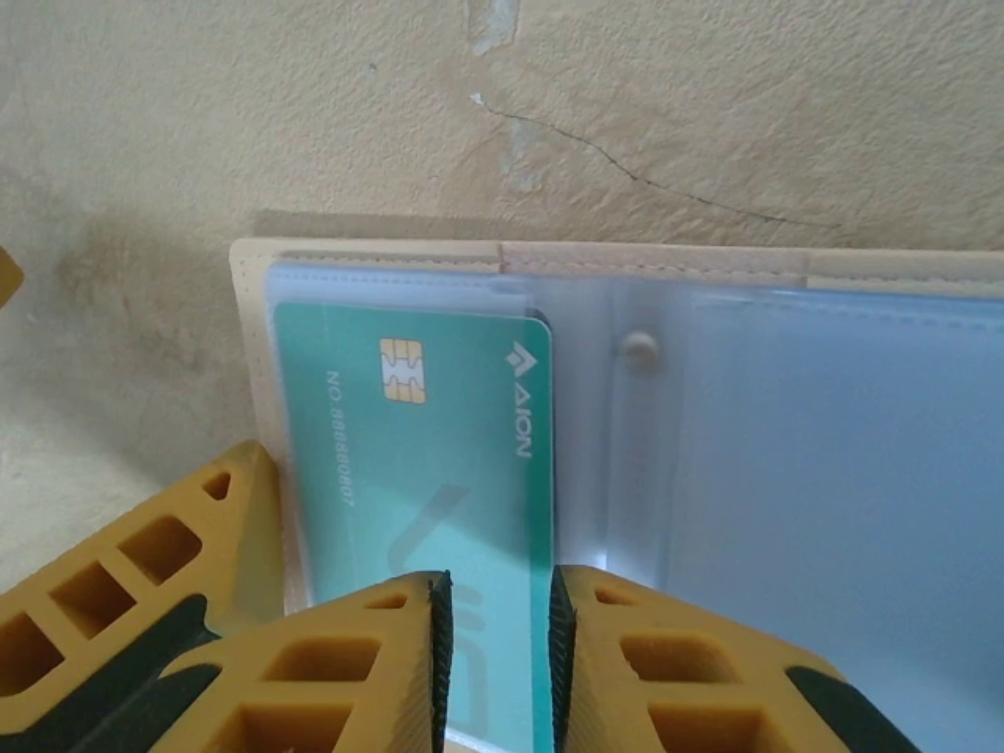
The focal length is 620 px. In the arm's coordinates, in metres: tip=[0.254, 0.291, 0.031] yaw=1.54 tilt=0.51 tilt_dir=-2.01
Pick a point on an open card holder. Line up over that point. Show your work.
Open card holder: pixel (378, 253)
Going straight down, the gripper lands at: (543, 548)
Offset right in the picture: about -0.035 m
Offset up in the picture: about 0.049 m
Picture right, in the arm's axes = (cos(yaw), sin(yaw)) = (cos(1.54), sin(1.54)) = (0.031, 1.000)
Picture up, in the arm's axes = (-sin(yaw), cos(yaw)) = (-1.000, 0.031)
Move = offset right * picture right + offset up * picture up = -0.035 * (0.031, 1.000) + 0.049 * (-1.000, 0.031) = (-0.050, -0.033) m
New position = tip + move = (0.254, 0.291) + (-0.050, -0.033) = (0.204, 0.258) m
Length of the move = sqrt((-0.050)^2 + (-0.033)^2) = 0.060 m
Already lined up (within 0.02 m)? 0.060 >= 0.02, so no
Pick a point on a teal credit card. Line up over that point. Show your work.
Teal credit card: pixel (447, 472)
Going straight down, the gripper lands at: (543, 548)
Offset right in the picture: about -0.017 m
Offset up in the picture: about 0.011 m
Picture right, in the arm's axes = (cos(yaw), sin(yaw)) = (cos(1.54), sin(1.54)) = (0.031, 1.000)
Picture up, in the arm's axes = (-sin(yaw), cos(yaw)) = (-1.000, 0.031)
Move = offset right * picture right + offset up * picture up = -0.017 * (0.031, 1.000) + 0.011 * (-1.000, 0.031) = (-0.012, -0.017) m
New position = tip + move = (0.254, 0.291) + (-0.012, -0.017) = (0.242, 0.274) m
Length of the move = sqrt((-0.012)^2 + (-0.017)^2) = 0.021 m
Already lined up (within 0.02 m)? 0.021 >= 0.02, so no
